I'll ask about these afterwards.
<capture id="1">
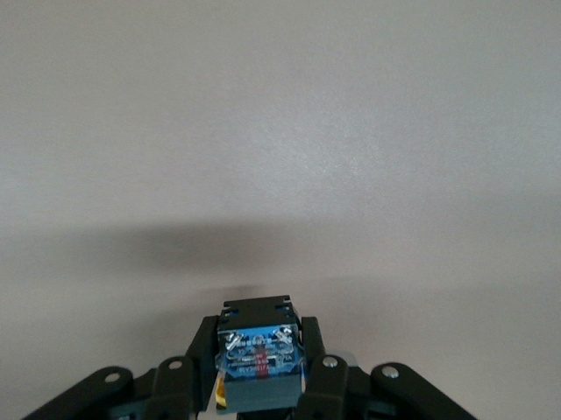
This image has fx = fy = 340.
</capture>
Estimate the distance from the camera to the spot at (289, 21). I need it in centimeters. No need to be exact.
21 cm
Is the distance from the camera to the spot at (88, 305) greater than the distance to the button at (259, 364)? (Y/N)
Y
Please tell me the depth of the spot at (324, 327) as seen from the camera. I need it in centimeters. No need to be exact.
22 cm
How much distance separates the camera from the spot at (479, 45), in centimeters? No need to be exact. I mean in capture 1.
22 cm
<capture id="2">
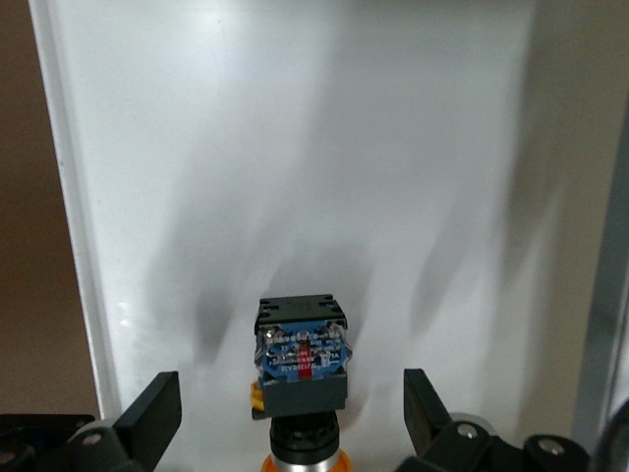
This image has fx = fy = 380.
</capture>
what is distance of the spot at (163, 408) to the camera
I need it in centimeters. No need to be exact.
13 cm
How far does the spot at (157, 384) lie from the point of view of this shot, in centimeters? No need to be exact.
13 cm
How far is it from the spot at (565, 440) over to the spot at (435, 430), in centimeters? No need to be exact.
3 cm
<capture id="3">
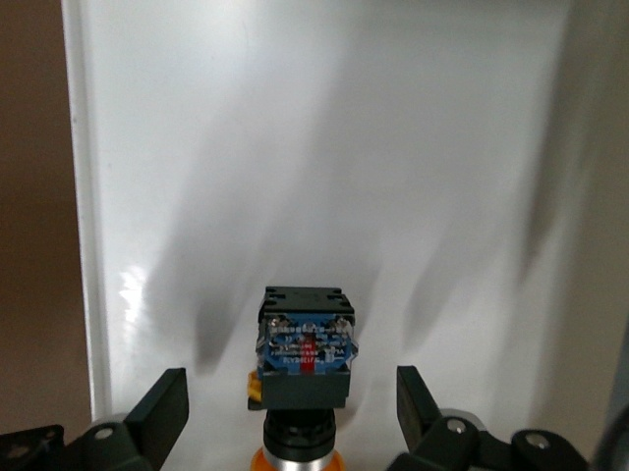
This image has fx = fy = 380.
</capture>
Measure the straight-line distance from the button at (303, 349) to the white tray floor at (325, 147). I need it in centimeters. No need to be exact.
9 cm
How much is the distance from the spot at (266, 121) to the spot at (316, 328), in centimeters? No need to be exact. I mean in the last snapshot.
10 cm
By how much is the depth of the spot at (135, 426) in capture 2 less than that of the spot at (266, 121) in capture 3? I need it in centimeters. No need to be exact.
6 cm
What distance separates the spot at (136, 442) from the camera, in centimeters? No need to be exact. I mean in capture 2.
11 cm
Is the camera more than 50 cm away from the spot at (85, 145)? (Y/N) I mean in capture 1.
N
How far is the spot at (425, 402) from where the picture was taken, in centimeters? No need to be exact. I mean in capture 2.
12 cm
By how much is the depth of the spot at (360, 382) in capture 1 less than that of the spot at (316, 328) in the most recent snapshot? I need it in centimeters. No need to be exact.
5 cm
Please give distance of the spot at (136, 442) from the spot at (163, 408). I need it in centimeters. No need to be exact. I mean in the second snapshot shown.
2 cm
